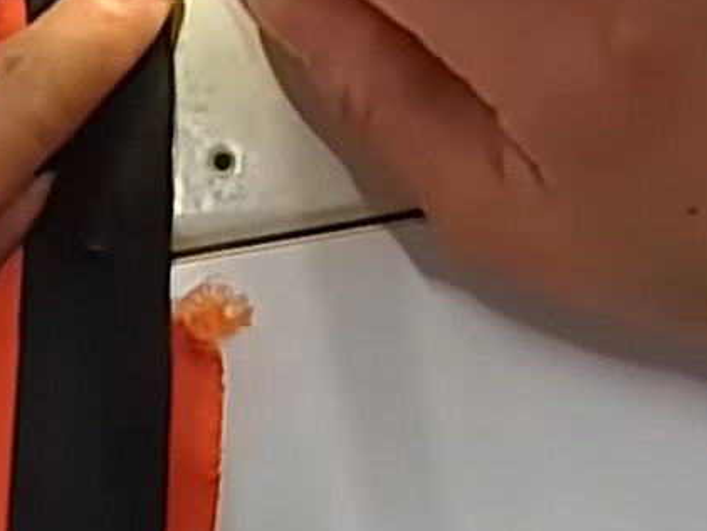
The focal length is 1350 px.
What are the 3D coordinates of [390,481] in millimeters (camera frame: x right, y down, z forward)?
(7, 39, 243)

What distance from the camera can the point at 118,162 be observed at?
9.06 inches

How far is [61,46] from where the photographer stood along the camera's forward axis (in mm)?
212

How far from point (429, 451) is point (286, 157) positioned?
59mm

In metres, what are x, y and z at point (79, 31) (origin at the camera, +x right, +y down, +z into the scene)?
(-0.044, -0.038, 0.216)

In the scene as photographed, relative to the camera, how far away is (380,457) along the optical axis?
0.243 meters

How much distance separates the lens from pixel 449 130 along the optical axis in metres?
0.222

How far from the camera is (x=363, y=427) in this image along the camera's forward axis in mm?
243

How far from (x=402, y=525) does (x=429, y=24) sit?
0.092 metres

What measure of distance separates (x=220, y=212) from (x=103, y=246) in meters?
0.025

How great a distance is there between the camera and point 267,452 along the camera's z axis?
238mm

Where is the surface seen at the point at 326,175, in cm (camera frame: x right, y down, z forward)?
(-0.5, -1.6, 24.7)

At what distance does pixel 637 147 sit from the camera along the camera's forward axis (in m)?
0.195

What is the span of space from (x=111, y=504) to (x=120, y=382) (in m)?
0.021

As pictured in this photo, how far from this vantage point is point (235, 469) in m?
0.236

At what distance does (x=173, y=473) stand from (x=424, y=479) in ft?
0.150

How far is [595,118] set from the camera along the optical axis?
194 mm
